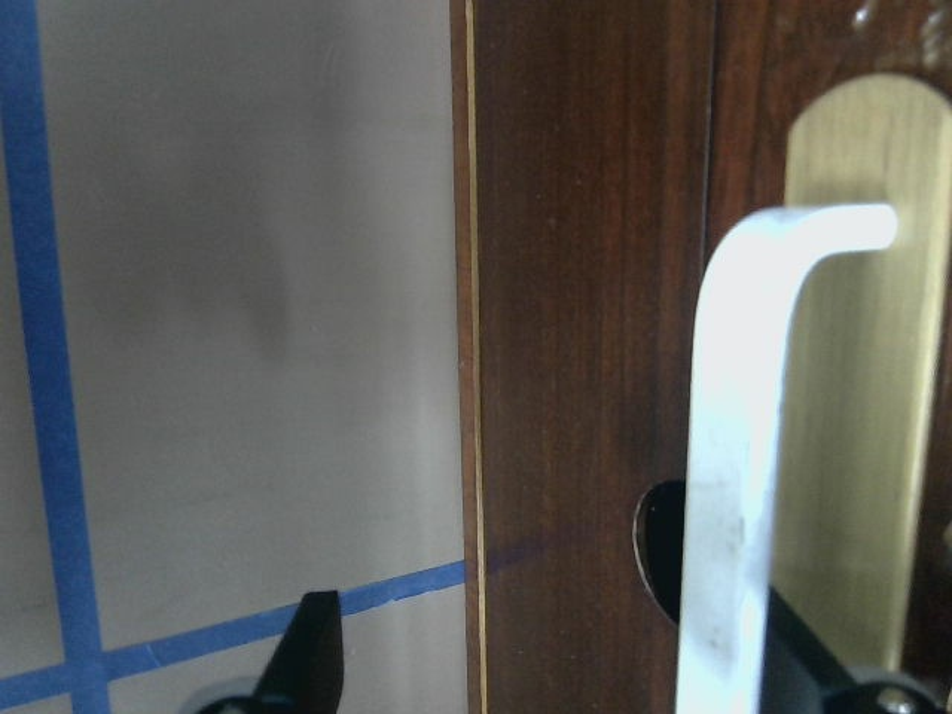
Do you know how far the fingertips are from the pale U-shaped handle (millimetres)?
92 millimetres.
